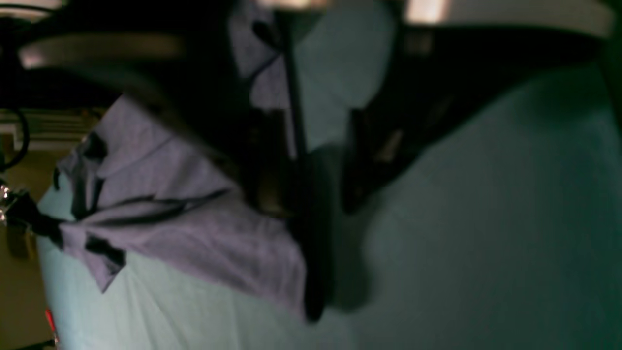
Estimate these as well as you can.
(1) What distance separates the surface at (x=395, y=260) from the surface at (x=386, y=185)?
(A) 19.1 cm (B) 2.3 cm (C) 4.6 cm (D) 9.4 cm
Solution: C
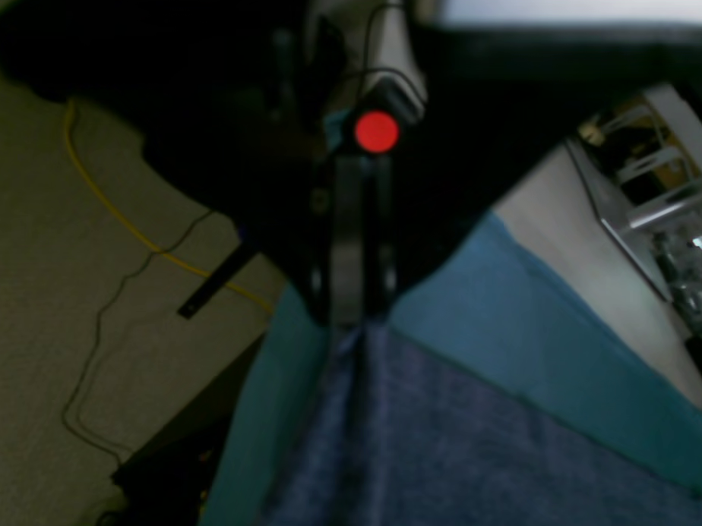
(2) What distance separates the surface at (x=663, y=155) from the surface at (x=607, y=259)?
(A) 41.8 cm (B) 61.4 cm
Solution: B
